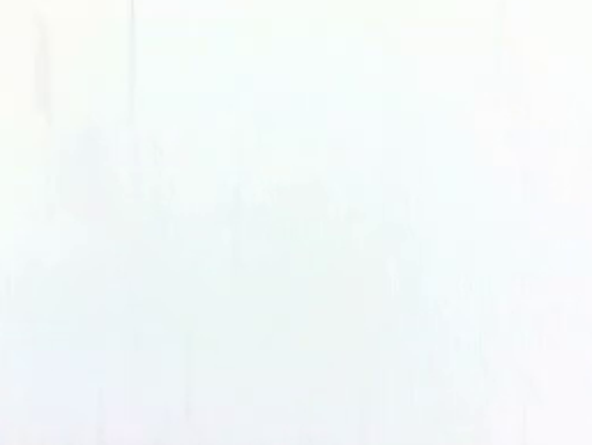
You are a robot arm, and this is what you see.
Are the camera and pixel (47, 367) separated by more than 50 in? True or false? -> false
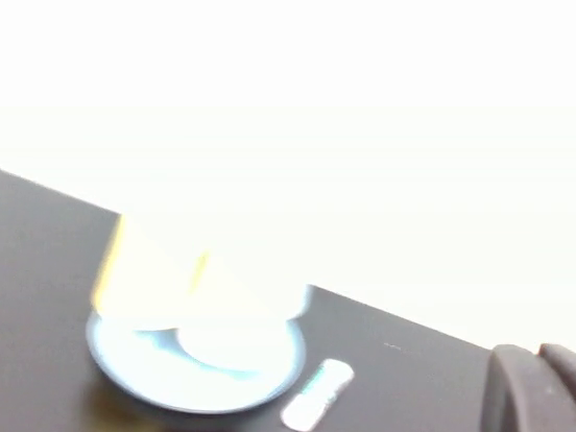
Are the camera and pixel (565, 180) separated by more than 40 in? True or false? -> false
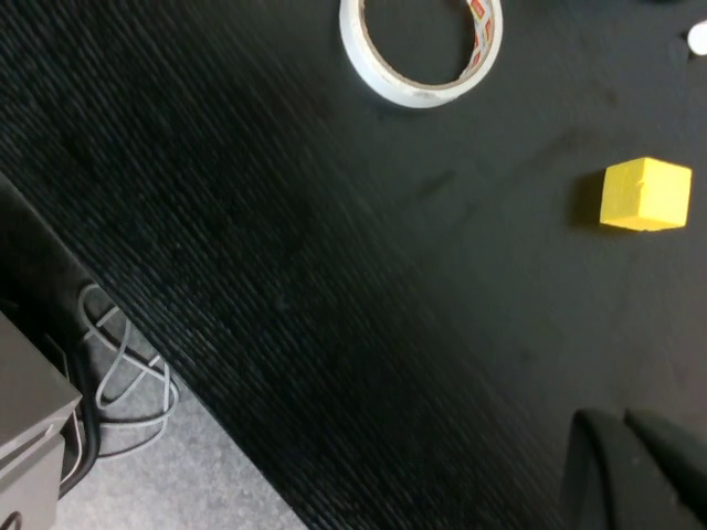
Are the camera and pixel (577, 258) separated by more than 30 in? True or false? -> false
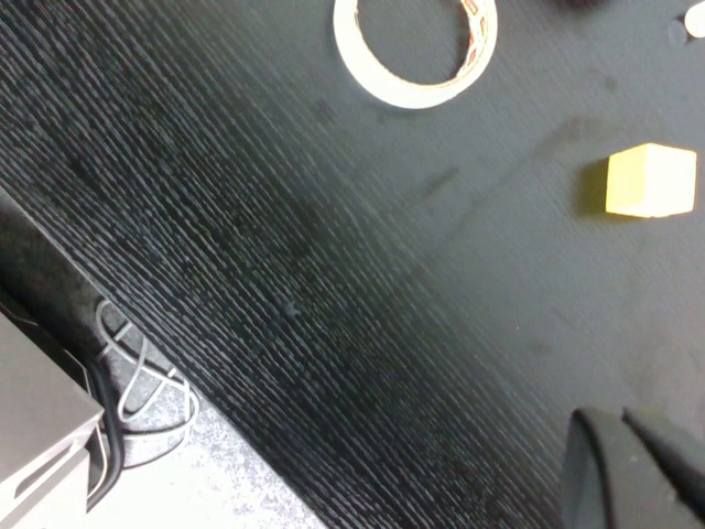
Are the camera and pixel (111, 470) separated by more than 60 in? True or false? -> false
